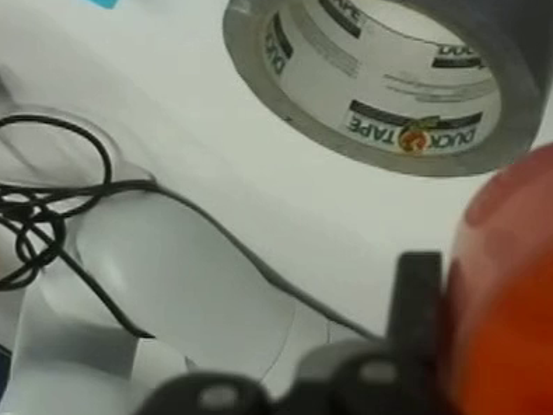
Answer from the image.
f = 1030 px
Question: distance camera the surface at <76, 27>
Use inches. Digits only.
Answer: 17.5

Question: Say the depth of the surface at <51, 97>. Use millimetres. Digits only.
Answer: 507

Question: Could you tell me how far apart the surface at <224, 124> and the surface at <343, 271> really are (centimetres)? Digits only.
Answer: 12.8

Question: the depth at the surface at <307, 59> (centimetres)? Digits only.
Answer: 33.9

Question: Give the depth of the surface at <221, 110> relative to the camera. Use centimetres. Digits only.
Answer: 45.7

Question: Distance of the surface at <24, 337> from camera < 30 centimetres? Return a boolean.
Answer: false

